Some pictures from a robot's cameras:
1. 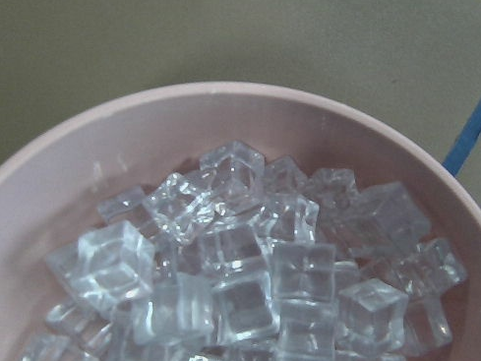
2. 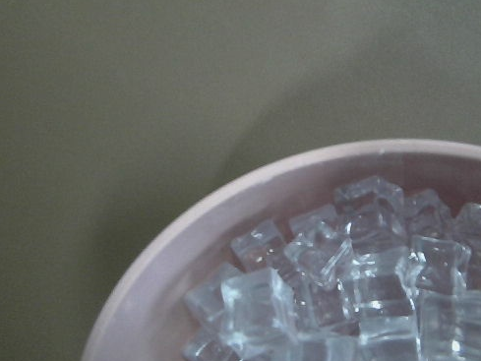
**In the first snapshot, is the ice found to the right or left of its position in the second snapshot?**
right

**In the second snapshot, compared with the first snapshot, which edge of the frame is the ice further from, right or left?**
right

